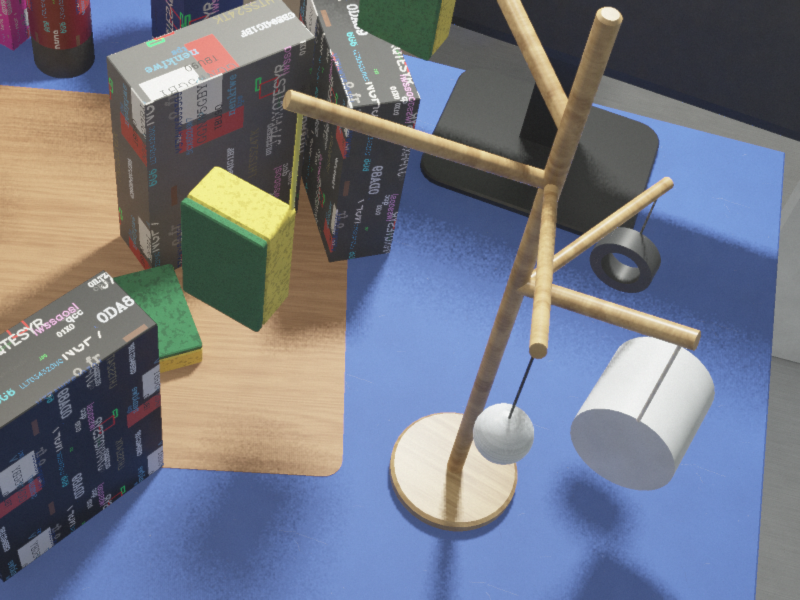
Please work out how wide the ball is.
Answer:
~31 mm.
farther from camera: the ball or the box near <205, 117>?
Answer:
The box.
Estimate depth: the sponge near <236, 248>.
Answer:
~774 mm.
